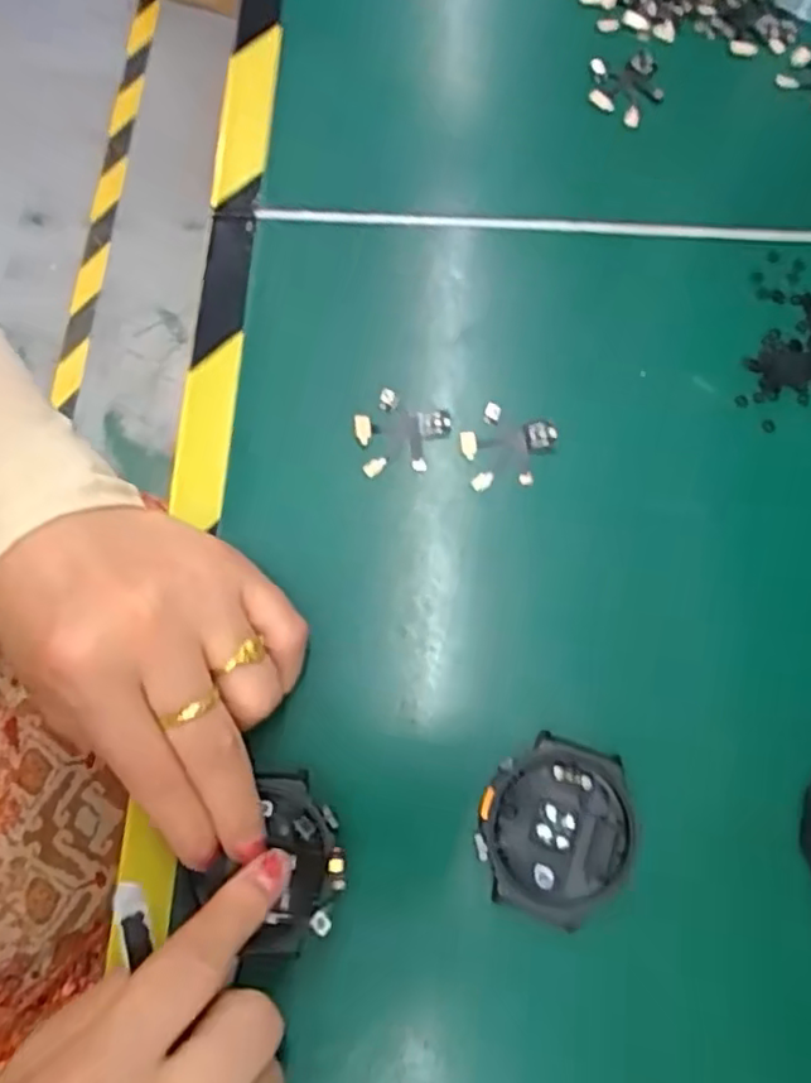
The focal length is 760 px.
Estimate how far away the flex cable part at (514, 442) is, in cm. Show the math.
Edge pixels: (458, 441), (558, 441)
Real size ≈ 3.7 cm
Size in the image = 558 − 458 = 100 px
Distance from the camera = focal length × real size ÷ size in the image = 760 × 3.7 ÷ 100 = 28.1 cm
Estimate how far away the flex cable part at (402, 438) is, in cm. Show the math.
Edge pixels: (351, 430), (452, 430)
Real size ≈ 3.7 cm
Size in the image = 452 − 351 = 101 px
Distance from the camera = focal length × real size ÷ size in the image = 760 × 3.7 ÷ 101 = 27.8 cm
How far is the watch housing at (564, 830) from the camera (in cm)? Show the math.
Edge pixels: (553, 734), (553, 924)
Real size ≈ 6.1 cm
Size in the image = 924 − 734 = 190 px
Distance from the camera = focal length × real size ÷ size in the image = 760 × 6.1 ÷ 190 = 24.4 cm
